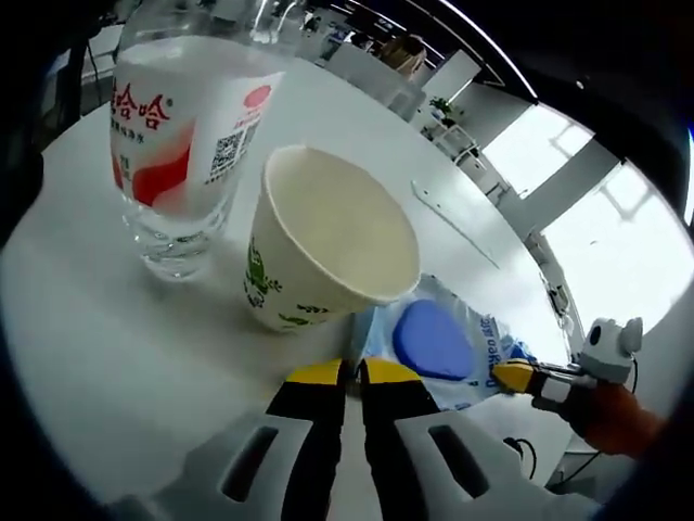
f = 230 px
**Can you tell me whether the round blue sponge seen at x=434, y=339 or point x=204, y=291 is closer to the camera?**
Depth-wise, of the round blue sponge seen at x=434, y=339 and point x=204, y=291, the nearer is point x=204, y=291.

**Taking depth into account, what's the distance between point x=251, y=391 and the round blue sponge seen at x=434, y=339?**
The straight-line distance between point x=251, y=391 and the round blue sponge seen at x=434, y=339 is 5.6 inches.

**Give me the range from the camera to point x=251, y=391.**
Along the camera's viewing axis, point x=251, y=391 is 3.7 inches out.

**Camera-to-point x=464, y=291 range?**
The distance from the camera to point x=464, y=291 is 11.1 inches.

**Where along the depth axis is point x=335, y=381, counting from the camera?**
The camera sees point x=335, y=381 at a depth of 3.4 inches.

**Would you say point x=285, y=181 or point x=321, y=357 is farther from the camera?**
Of point x=285, y=181 and point x=321, y=357, the more remote from the camera is point x=321, y=357.

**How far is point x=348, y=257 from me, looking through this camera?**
The depth at point x=348, y=257 is 4.6 inches.

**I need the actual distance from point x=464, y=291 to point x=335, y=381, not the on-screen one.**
Taking depth into account, point x=464, y=291 and point x=335, y=381 are 9.9 inches apart.

